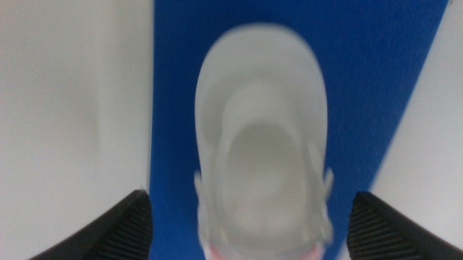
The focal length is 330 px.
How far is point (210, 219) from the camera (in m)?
0.156
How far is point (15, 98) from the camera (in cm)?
13.7
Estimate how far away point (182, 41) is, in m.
0.124
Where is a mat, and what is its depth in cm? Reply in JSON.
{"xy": [173, 86], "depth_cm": 13.1}
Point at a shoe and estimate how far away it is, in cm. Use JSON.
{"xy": [261, 108], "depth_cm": 13.2}
